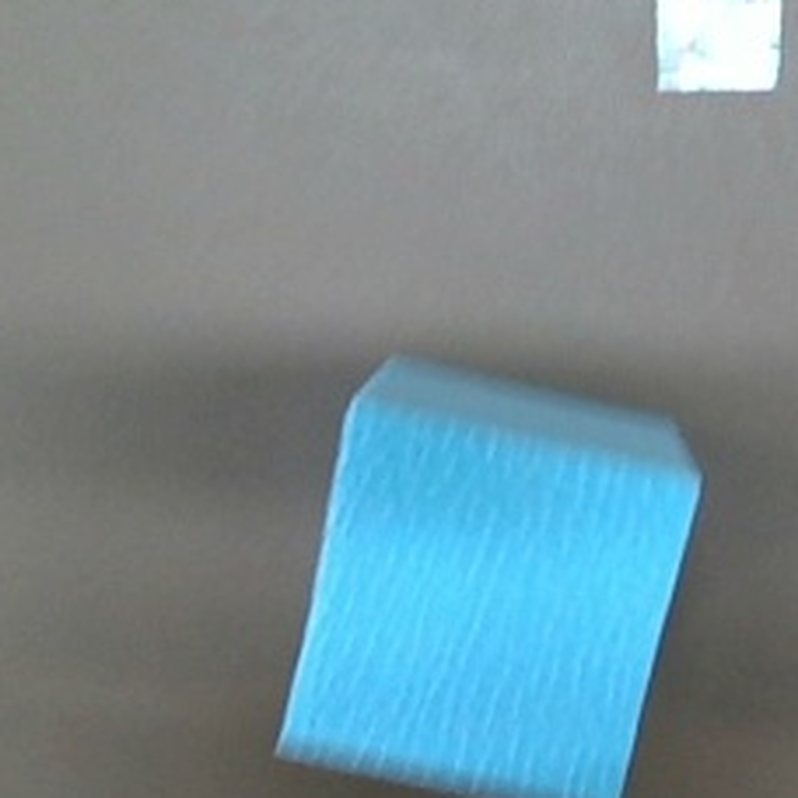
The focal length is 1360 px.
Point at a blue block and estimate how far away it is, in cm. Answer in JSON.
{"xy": [505, 537], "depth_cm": 23.3}
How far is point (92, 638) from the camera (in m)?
0.294
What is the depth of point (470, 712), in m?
0.238
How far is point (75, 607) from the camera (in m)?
0.293
